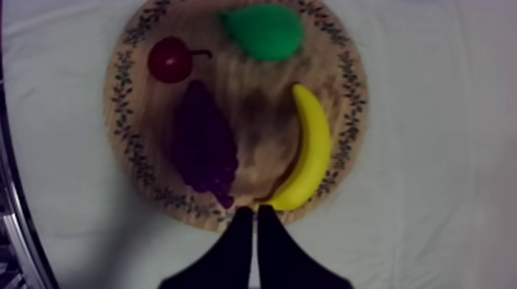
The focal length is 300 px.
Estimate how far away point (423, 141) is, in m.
0.388
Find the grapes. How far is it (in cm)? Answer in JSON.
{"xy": [201, 145], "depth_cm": 27.4}
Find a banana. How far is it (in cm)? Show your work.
Position in the image: (309, 149)
Endpoints: (288, 210), (318, 99)
Apparent span = sqrt((318 - 288)^2 + (210 - 99)^2) = 115 px
Physical span ≈ 12.4 cm
Depth = focal length * physical span / apparent span = 300 * 12.4 / 115 = 32.3 cm
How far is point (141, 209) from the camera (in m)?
0.310
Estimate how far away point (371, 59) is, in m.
0.352
